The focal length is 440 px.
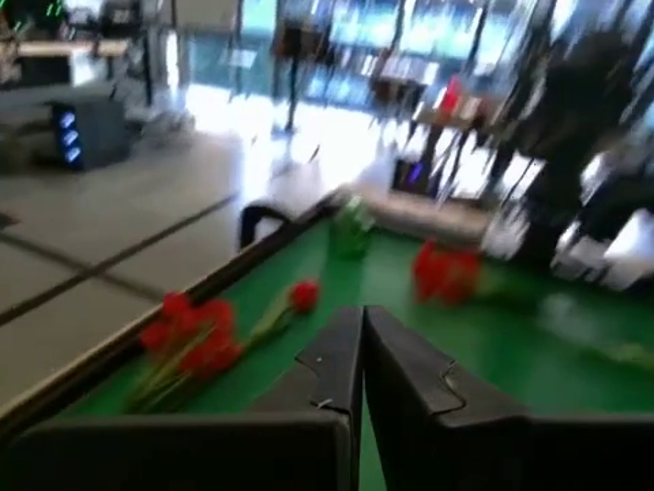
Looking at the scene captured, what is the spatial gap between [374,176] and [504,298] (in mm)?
3324

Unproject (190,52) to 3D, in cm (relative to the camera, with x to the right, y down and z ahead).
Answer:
(-161.7, -227.2, 517.3)

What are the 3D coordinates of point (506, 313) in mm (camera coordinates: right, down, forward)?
(236, 89, 584)

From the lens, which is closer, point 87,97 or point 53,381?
point 53,381

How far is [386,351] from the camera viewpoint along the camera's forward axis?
8.0 cm

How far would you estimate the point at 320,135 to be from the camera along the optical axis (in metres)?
4.75

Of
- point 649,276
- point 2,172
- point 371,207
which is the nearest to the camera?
point 649,276

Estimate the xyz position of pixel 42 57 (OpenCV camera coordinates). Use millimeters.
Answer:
(-2013, -1326, 3075)

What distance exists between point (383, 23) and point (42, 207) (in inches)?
129.08

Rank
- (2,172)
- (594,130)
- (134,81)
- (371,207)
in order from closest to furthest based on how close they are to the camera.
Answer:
(594,130) → (371,207) → (2,172) → (134,81)

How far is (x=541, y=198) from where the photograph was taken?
643mm

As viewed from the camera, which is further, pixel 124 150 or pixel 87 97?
pixel 124 150

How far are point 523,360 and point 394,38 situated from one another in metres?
4.23

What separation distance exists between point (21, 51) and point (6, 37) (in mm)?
113

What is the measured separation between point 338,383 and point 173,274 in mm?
2206

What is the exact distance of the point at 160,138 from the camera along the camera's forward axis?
418.2 cm

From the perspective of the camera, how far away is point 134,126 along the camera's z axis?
13.609 feet

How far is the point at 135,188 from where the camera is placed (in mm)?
3061

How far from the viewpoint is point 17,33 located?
2.88 metres

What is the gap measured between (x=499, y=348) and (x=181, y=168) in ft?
11.15

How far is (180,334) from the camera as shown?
0.42 meters

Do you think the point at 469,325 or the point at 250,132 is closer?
the point at 469,325

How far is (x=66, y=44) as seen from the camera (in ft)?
10.09
